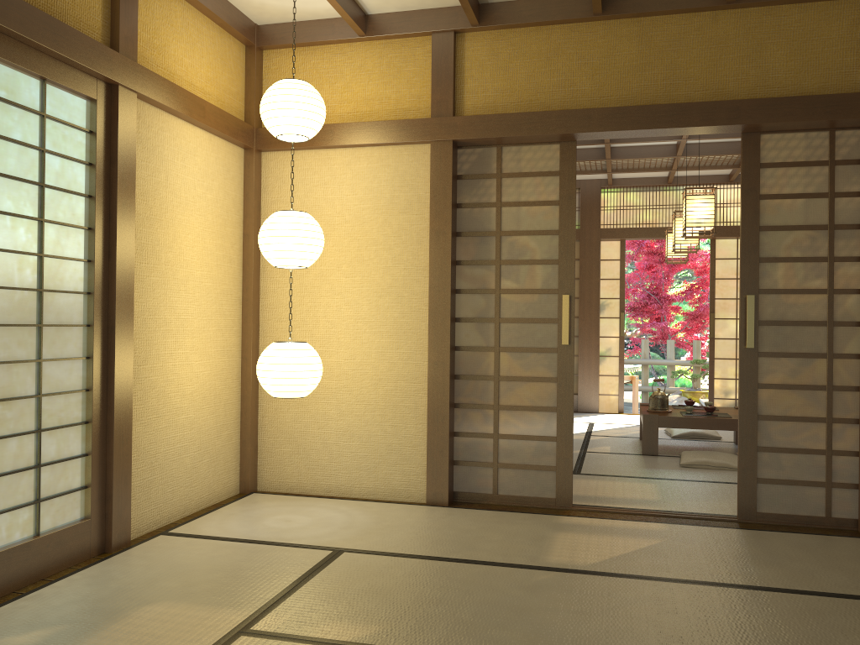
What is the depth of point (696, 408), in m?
7.062
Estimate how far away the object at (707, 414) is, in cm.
650.8
